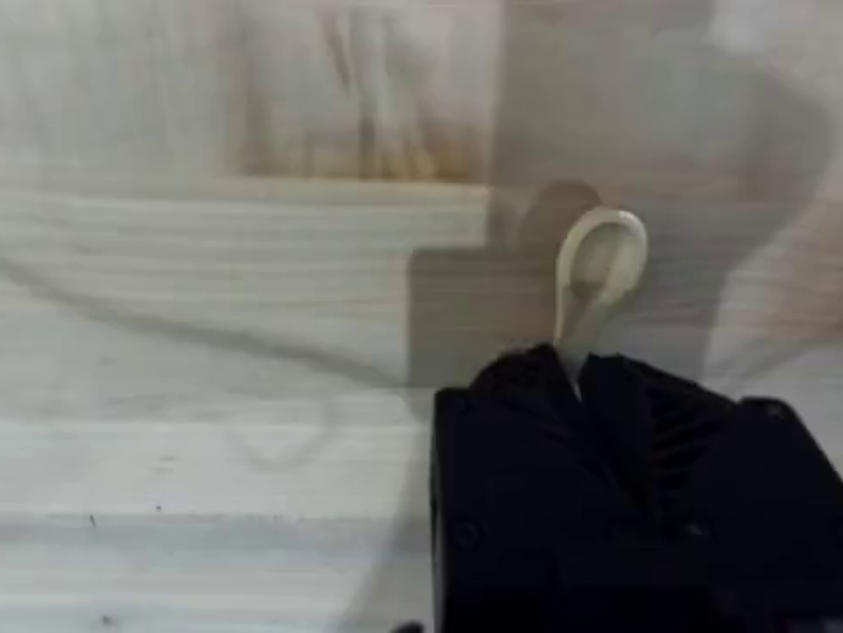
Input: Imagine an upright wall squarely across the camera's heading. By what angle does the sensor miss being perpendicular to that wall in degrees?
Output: 30
